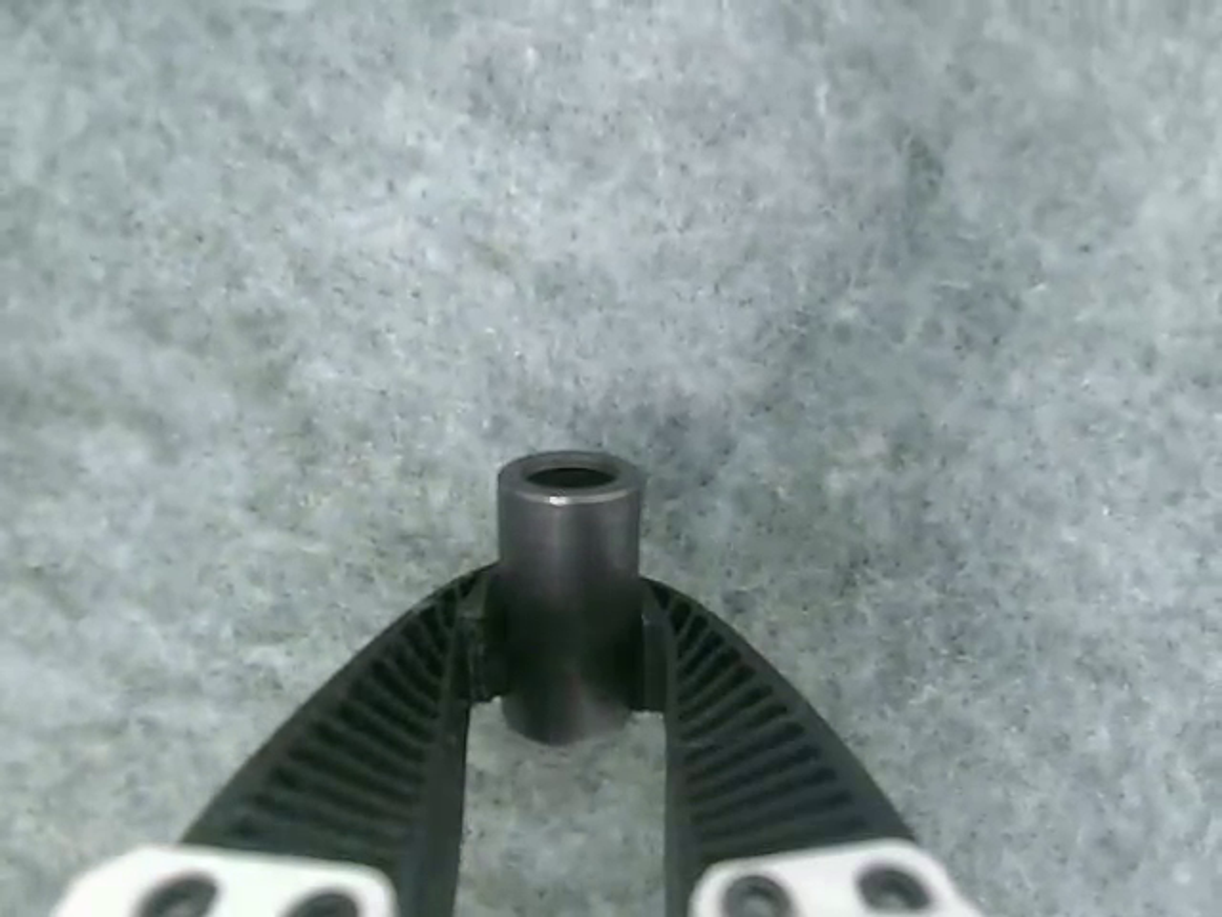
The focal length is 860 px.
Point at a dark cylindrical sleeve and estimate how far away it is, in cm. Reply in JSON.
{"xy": [568, 537], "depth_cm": 10.8}
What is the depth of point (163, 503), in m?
0.126
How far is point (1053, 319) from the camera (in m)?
0.153
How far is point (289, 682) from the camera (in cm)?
12.8
